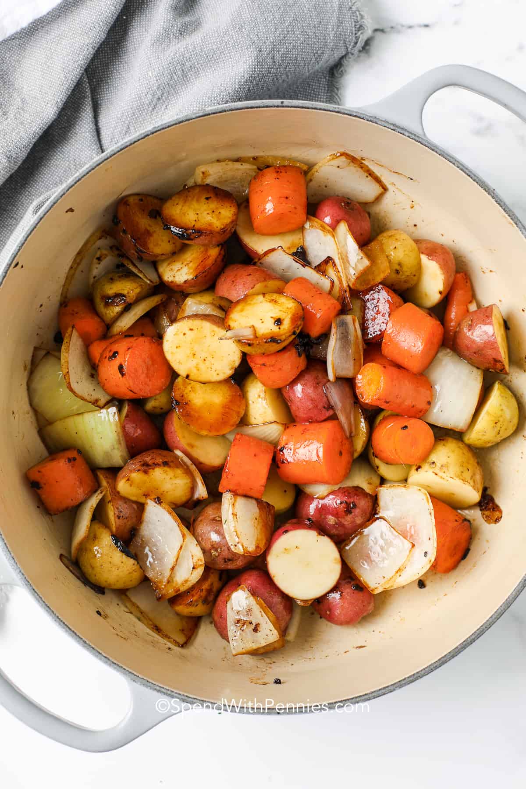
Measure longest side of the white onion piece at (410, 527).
4.7 cm.
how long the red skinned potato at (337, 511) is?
Around 3.9 cm long.
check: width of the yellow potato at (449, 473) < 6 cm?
yes
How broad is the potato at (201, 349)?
That'd be about 3.3 cm.
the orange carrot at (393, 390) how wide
I'd put it at 2.2 cm.
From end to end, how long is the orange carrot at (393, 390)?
It measures roughly 3.9 cm.
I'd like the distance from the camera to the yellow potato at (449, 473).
Estimated at 42.5 cm.
